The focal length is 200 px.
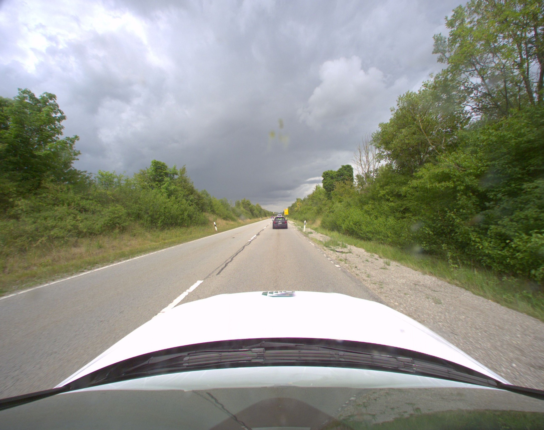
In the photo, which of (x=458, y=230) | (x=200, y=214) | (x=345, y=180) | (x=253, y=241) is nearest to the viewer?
(x=458, y=230)

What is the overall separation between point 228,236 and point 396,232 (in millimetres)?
11037

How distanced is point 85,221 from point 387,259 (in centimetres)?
1413

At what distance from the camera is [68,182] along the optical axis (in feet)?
49.6

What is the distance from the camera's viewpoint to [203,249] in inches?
381

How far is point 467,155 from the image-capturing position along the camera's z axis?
660cm

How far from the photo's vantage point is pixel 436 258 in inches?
264

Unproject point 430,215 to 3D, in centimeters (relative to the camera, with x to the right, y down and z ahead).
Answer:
(586, 8, 771)

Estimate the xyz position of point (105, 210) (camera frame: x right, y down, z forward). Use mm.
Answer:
(-10522, -181, 12576)

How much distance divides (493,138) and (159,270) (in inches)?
384

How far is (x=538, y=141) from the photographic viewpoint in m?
4.53

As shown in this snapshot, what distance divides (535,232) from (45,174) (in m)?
20.4

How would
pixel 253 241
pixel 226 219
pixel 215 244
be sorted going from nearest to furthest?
1. pixel 215 244
2. pixel 253 241
3. pixel 226 219

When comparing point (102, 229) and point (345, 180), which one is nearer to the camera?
point (102, 229)

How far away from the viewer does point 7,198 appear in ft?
31.1

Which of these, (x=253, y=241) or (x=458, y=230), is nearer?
(x=458, y=230)

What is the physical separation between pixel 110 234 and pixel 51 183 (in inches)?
165

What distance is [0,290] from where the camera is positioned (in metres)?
4.69

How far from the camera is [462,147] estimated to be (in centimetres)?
671

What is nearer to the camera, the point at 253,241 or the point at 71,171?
the point at 253,241

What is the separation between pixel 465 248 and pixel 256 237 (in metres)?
11.0

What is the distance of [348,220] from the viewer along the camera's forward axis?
15089 millimetres

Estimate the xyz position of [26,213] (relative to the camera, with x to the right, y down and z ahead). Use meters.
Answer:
(-11.06, -0.01, 9.03)
